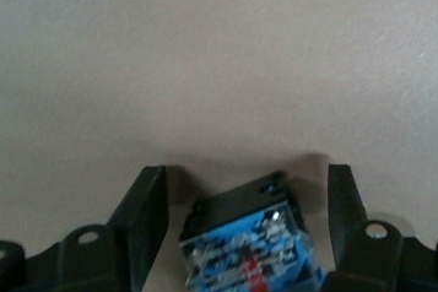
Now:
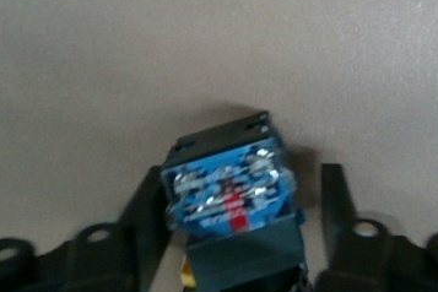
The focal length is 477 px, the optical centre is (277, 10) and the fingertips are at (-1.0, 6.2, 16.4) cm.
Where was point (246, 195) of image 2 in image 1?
[264, 262]
